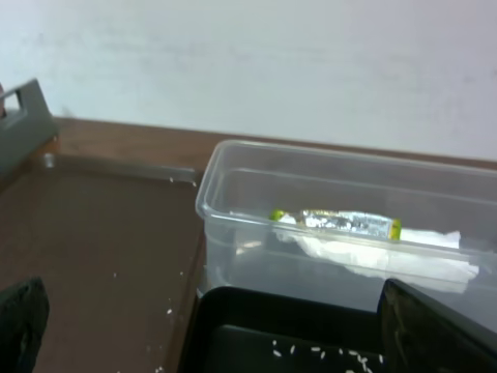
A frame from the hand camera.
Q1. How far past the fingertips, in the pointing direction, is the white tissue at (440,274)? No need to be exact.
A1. roughly 5 in

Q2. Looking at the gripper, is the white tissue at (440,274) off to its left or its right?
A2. right

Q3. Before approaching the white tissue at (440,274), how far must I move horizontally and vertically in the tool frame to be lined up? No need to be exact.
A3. 7 in right / 4 in down

